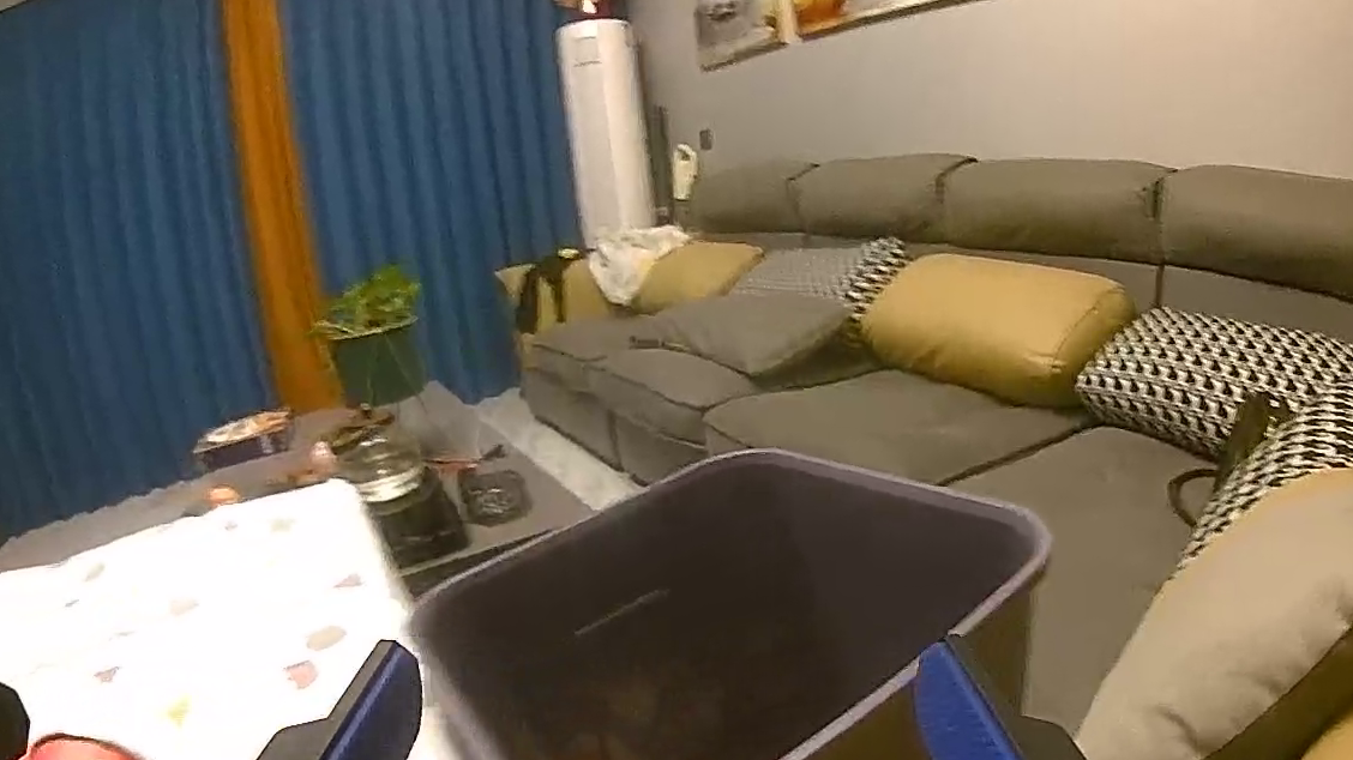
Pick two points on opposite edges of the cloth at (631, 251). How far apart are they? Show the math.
True size ≈ 32.0 cm
Edge pixels: (599, 288), (653, 227)
Apparent size = √((653 − 599)² + (288 − 227)²) = 81 px
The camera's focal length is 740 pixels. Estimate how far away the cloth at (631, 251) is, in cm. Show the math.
Depth = focal length × true size / apparent size = 740 × 32.0 / 81 = 292.3 cm
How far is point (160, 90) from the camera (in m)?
2.403
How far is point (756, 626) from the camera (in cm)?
45.5
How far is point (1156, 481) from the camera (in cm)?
100.2
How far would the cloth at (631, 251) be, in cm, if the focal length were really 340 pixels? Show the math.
Depth = focal length × true size / apparent size = 340 × 32.0 / 81 = 134.3 cm
